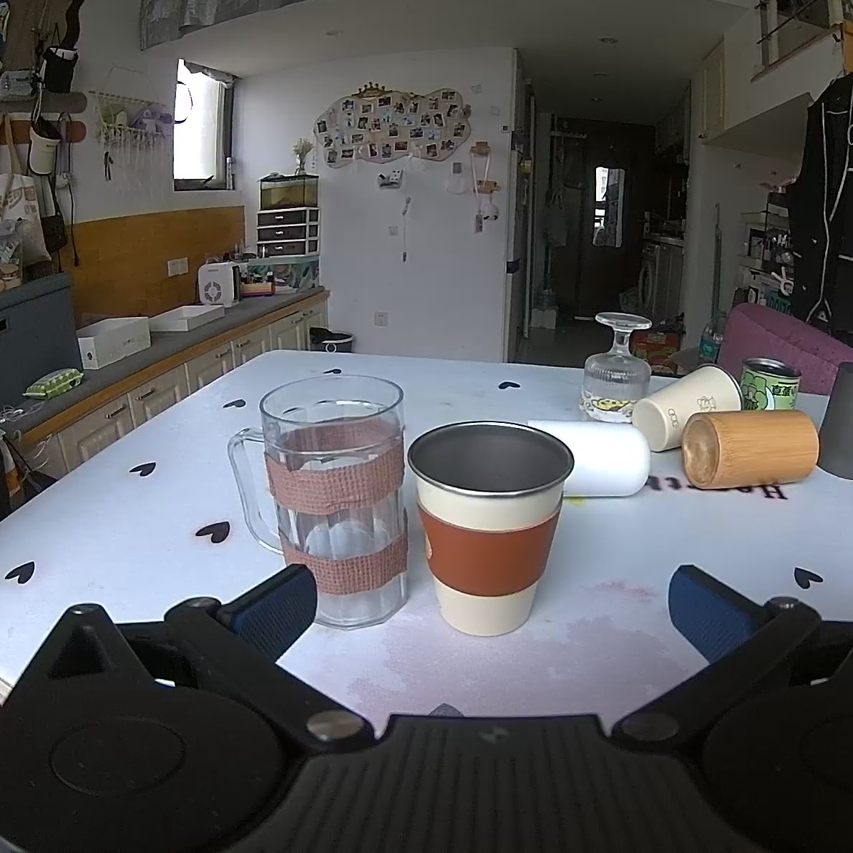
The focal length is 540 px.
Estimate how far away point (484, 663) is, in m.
0.276
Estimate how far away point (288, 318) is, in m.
2.621
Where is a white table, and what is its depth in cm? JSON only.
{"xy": [137, 517], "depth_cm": 37.5}
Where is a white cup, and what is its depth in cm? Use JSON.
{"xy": [598, 458], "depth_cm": 42.1}
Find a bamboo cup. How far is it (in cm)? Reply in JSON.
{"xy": [750, 447], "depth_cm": 43.0}
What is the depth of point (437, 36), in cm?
216.0
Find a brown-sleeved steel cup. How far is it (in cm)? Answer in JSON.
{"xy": [491, 528], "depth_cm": 25.2}
